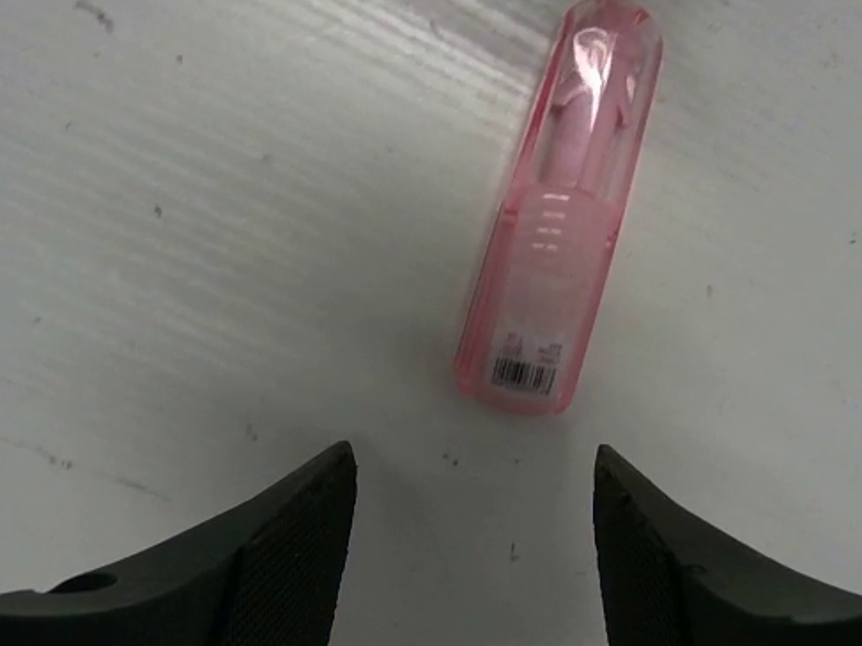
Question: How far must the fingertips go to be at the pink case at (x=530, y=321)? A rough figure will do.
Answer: 0.03 metres

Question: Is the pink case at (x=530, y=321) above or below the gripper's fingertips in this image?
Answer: above

